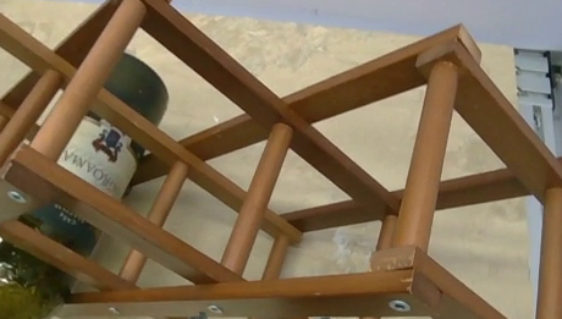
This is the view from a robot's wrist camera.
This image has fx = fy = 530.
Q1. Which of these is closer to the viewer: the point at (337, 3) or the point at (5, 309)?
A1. point at (5, 309)

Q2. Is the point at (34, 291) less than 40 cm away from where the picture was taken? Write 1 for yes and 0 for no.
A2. 1

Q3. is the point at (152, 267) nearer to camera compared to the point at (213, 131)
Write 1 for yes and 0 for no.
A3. 0

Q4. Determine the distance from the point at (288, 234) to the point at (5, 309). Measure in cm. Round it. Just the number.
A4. 21

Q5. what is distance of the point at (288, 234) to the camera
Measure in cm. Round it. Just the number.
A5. 42

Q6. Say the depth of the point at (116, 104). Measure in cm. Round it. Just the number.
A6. 35

